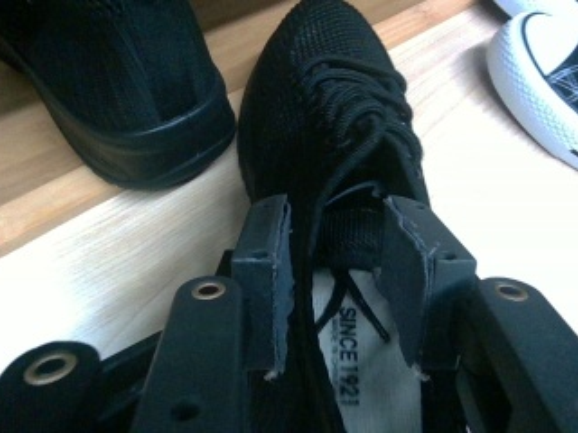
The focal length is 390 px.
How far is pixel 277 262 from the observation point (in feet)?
0.266

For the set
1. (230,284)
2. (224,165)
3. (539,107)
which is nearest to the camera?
(230,284)

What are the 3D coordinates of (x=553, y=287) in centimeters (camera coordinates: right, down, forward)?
(16.1, 4.3, 23.2)

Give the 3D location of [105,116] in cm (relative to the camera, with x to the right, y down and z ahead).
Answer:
(-8.1, -4.4, 17.5)

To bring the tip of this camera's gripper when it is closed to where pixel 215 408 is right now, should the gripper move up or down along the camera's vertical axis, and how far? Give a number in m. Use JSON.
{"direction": "down", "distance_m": 0.017}

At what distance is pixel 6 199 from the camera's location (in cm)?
20.8

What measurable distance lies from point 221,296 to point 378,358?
15.0cm

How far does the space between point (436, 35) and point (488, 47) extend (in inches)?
1.82

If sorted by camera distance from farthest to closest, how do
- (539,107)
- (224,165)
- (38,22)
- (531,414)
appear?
1. (539,107)
2. (224,165)
3. (38,22)
4. (531,414)

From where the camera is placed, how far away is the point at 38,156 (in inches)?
8.73

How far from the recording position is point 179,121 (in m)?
0.183

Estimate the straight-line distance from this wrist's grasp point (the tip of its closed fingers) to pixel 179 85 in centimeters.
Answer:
10.9

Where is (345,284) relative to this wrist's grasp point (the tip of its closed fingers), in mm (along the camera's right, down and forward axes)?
(18, 28, 95)

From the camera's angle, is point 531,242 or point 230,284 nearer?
point 230,284

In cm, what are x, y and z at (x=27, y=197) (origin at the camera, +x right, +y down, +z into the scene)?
(-13.5, -1.0, 20.5)

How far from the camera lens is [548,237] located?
0.248 meters

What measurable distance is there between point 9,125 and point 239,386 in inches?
9.62

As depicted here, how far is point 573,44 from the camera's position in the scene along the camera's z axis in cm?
26.6

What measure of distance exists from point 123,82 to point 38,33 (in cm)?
4.6

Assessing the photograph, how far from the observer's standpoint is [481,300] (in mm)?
70

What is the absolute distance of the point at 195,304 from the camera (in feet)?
0.232

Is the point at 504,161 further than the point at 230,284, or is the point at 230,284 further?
the point at 504,161

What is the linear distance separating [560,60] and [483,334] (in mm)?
279

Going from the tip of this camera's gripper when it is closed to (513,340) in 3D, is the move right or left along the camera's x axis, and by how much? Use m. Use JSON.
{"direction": "right", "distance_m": 0.022}

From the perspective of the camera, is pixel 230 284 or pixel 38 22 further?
pixel 38 22

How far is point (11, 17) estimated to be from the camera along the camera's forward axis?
0.186 metres
